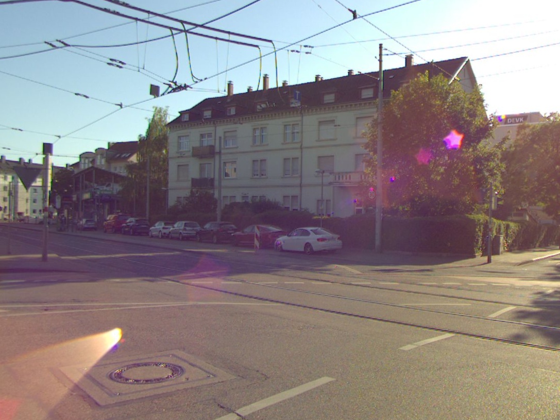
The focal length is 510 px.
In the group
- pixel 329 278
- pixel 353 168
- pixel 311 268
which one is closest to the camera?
pixel 329 278

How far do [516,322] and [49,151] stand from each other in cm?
1557

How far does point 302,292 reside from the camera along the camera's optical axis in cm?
1079

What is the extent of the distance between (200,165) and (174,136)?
5591mm

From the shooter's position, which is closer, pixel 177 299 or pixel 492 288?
pixel 177 299

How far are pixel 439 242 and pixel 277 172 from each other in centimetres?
3264

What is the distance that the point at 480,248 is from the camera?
2594 centimetres

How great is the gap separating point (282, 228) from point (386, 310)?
25822 mm

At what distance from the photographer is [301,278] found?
13.4 meters

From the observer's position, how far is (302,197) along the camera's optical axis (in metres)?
53.7

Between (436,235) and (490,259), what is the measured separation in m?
3.10

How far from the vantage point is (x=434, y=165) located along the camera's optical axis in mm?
34832

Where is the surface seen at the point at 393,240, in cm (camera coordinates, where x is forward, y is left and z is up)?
(2596, -591, -152)

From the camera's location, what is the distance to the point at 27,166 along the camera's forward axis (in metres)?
17.3

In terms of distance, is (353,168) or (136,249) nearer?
(136,249)

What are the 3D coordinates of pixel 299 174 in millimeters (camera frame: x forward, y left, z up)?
(53899, -2139, 3608)

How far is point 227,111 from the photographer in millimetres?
60951

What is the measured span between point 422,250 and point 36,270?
56.6 feet

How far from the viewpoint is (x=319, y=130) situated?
52.7m

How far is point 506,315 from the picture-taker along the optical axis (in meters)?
8.28

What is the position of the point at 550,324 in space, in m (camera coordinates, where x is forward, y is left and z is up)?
(7.65, -4.24, -1.72)

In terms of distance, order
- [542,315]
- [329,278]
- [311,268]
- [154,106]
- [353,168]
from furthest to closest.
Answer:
[154,106]
[353,168]
[311,268]
[329,278]
[542,315]
